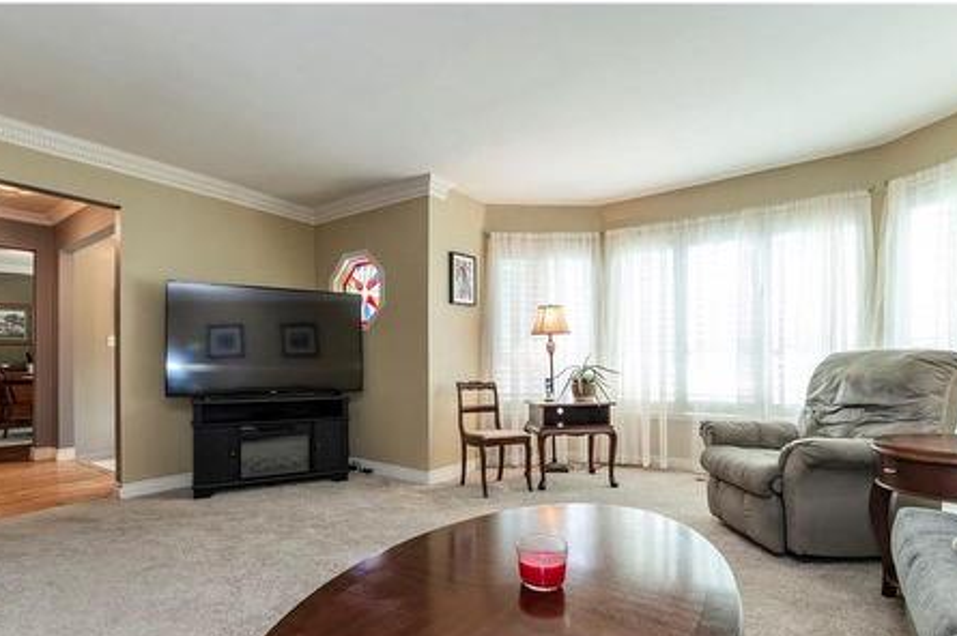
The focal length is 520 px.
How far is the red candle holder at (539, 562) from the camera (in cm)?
127.2
